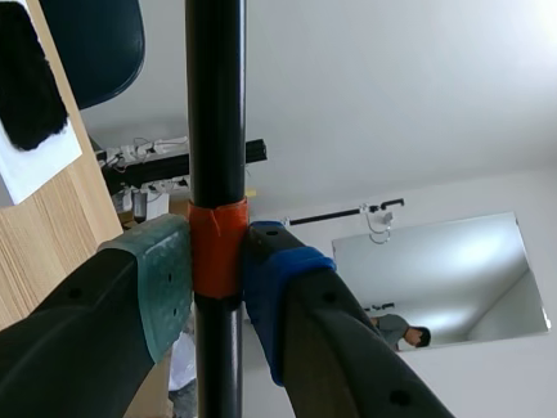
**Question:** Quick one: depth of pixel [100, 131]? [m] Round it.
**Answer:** ~2.00 m

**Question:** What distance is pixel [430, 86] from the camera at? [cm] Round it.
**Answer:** ~191 cm

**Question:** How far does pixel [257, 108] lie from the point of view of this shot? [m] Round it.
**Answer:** ~1.93 m

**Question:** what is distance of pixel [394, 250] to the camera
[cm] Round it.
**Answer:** ~255 cm

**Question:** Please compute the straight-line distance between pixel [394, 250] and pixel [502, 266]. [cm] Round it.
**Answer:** ~51 cm

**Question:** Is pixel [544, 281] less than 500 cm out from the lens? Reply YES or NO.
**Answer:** YES

